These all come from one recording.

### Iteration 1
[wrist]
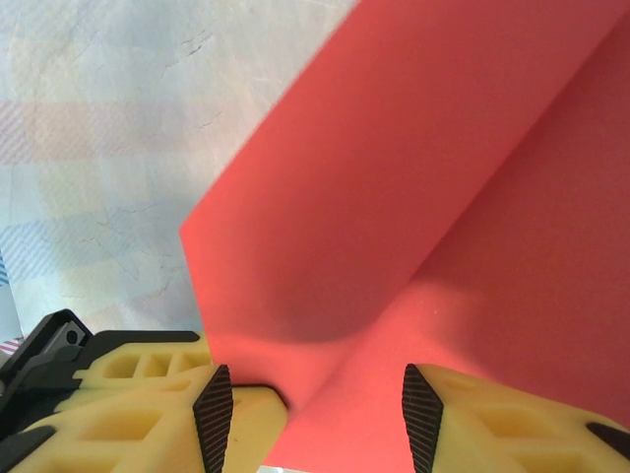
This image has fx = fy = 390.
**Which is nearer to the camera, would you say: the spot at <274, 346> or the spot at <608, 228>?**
spot at <608, 228>

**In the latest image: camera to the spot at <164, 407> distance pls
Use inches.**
2.7


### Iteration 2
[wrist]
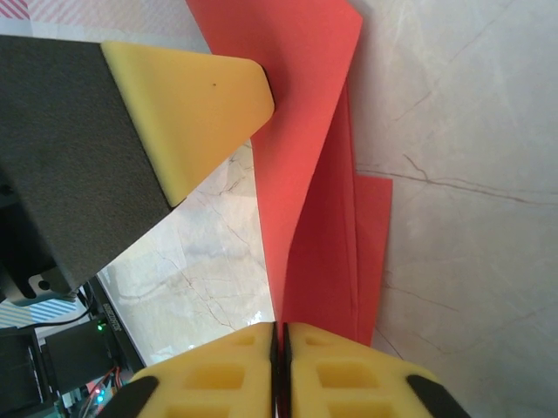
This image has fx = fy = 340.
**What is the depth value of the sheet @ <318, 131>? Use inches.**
3.5


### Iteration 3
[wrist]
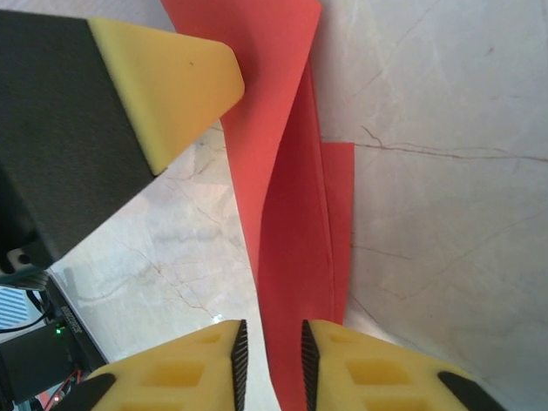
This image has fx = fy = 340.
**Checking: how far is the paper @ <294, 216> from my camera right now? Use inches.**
4.2

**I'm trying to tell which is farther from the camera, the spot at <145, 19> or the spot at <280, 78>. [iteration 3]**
spot at <145, 19>

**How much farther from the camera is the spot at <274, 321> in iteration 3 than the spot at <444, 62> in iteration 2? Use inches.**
2.1


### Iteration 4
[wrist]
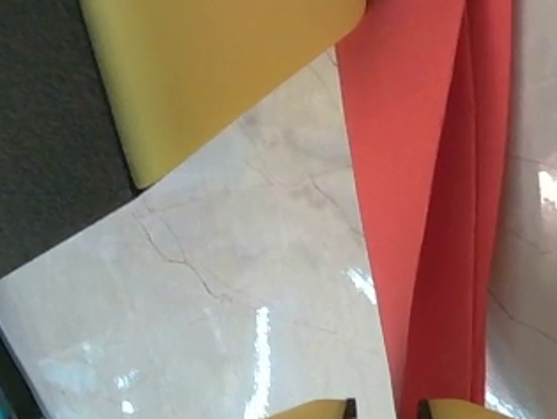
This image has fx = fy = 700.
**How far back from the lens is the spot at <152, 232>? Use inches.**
7.4

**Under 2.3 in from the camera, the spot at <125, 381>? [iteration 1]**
no

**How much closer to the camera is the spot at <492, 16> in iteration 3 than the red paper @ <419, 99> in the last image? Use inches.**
1.0

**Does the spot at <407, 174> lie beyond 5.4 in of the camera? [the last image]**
no

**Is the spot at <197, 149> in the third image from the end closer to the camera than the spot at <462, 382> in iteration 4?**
yes

